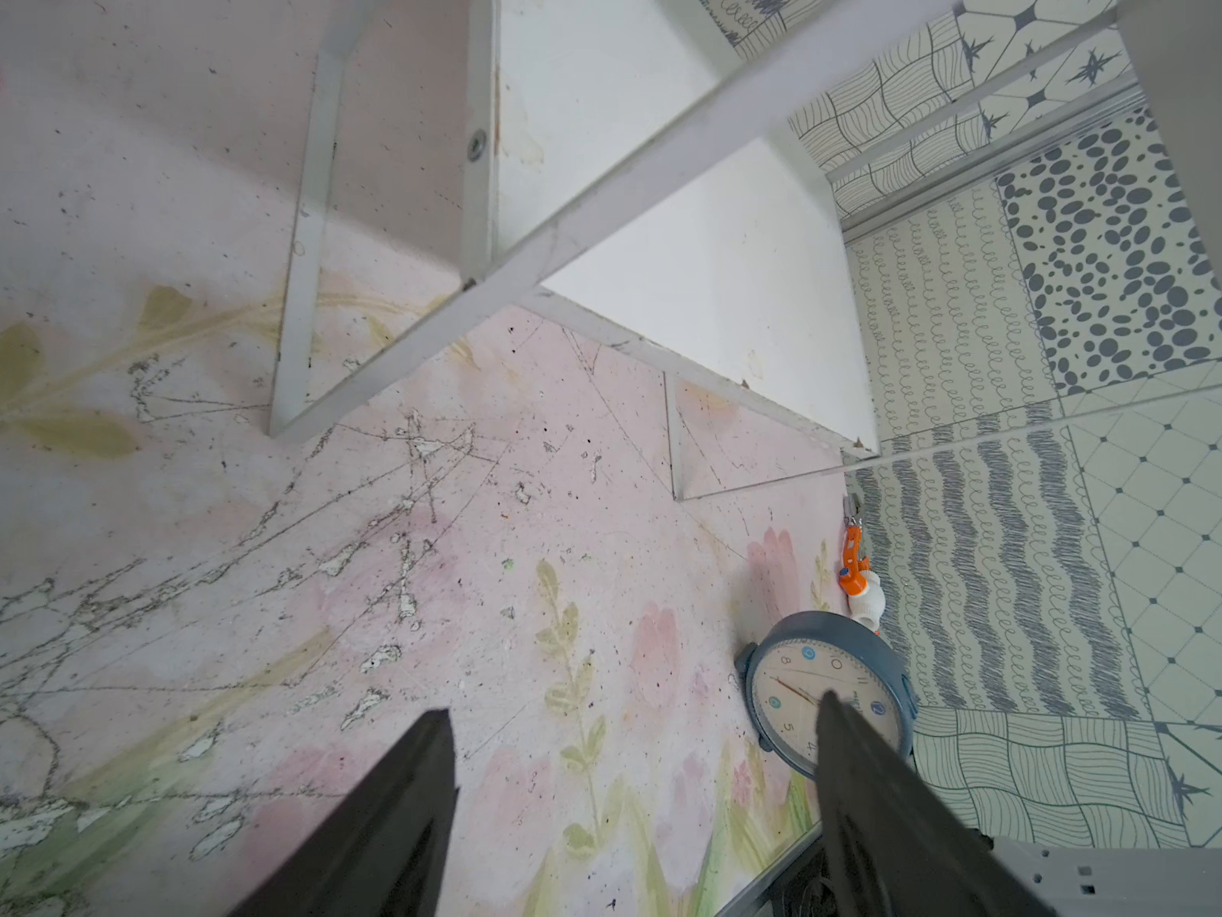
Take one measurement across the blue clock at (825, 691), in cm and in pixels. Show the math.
Real size ≈ 12.9 cm
Endpoints: (748, 711), (904, 671)
Apparent size = √((904 − 748)² + (711 − 671)²) = 161 px
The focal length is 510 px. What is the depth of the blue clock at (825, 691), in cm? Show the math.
Distance from the camera = focal length × real size / apparent size = 510 × 12.9 / 161 = 40.9 cm
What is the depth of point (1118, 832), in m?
0.571
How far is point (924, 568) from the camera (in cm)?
73.8
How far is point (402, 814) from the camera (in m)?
0.075
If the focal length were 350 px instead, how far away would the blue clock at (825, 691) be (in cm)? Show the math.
Distance from the camera = focal length × real size / apparent size = 350 × 12.9 / 161 = 28.0 cm
